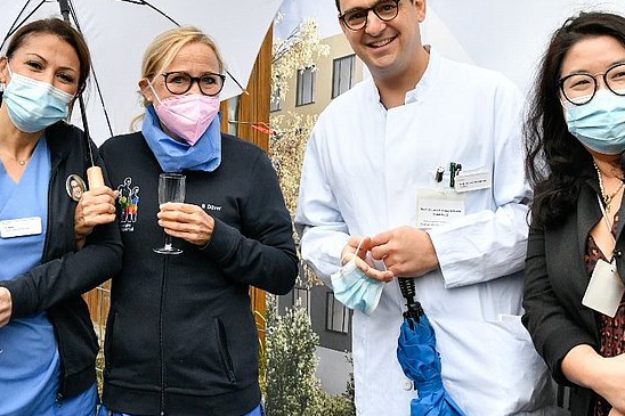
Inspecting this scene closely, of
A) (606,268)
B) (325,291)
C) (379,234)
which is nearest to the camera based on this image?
(606,268)

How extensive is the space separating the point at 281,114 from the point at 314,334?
96cm

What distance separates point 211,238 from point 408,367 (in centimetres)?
70

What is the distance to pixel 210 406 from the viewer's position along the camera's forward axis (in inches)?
104

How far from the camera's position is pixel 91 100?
329 cm

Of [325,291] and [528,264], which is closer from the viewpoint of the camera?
[528,264]

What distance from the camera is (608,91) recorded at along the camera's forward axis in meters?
2.18

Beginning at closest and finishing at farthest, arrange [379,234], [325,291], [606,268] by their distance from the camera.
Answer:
[606,268] → [379,234] → [325,291]

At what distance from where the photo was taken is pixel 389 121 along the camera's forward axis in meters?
2.73

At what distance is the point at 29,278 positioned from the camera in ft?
8.24

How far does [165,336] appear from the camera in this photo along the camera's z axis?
8.64 ft

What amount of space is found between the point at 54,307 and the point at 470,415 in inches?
50.2

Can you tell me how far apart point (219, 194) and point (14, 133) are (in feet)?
2.11

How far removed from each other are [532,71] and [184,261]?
1.32 metres

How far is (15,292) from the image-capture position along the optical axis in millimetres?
2467

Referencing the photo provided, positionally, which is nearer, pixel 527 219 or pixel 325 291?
pixel 527 219

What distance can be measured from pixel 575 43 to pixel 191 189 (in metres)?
1.19

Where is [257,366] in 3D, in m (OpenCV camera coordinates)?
(-0.18, 0.50, 2.81)

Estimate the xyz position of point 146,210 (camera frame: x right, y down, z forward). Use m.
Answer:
(-0.50, 0.01, 2.69)

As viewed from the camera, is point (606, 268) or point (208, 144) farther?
point (208, 144)

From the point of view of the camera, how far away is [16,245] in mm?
2569

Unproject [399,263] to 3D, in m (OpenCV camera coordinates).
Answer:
(0.25, 0.16, 2.56)

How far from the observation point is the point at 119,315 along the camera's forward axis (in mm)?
2695
